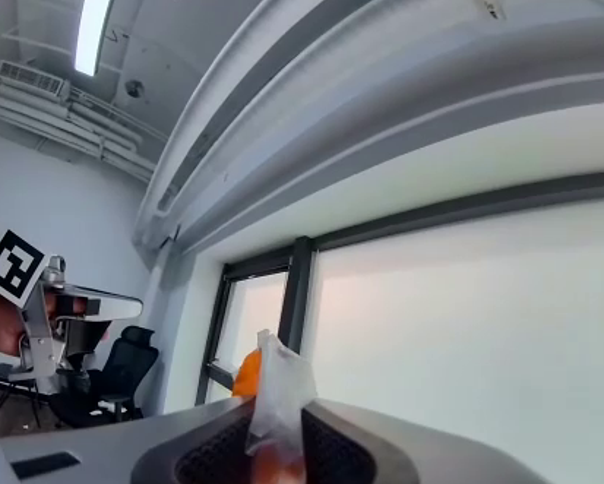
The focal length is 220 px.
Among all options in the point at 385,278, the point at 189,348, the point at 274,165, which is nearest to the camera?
the point at 385,278

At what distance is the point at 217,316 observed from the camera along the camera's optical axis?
1.64 m

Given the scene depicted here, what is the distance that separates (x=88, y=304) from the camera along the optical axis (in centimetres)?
17.0

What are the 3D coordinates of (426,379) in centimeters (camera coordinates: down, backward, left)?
(43.7, -60.0, -43.1)

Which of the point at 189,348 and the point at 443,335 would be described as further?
the point at 189,348

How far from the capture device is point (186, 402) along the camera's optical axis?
1.29 m

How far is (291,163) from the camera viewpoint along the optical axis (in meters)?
1.09

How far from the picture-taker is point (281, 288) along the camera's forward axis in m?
1.29

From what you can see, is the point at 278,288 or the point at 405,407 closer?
the point at 405,407

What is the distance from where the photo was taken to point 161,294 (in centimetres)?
195.8

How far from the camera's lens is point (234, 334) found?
1478 mm

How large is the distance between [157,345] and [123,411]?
2.517 ft

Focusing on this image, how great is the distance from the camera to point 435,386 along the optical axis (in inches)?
22.44

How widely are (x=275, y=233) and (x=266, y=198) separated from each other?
0.20 meters

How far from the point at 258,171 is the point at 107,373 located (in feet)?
6.53

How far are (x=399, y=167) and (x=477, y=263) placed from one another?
16.45 inches

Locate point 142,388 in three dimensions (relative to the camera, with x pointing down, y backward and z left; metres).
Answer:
(1.484, -1.657, 1.699)
